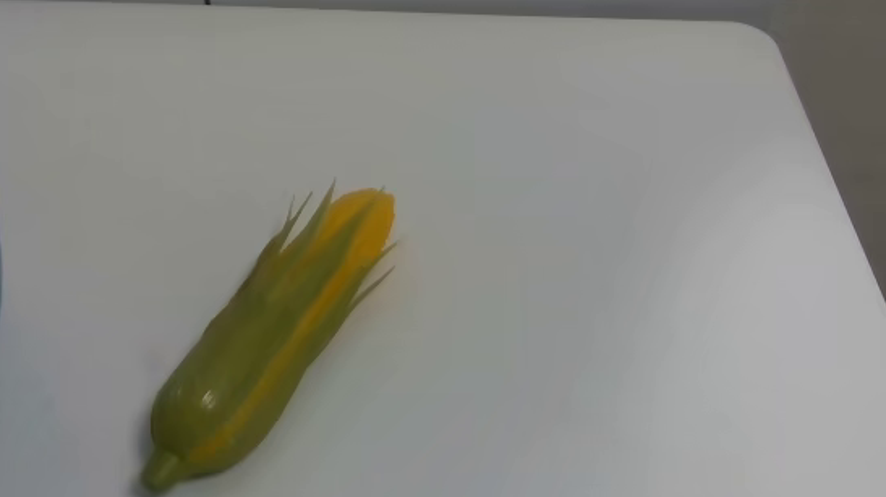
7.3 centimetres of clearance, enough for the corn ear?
yes

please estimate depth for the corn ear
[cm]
45.0 centimetres

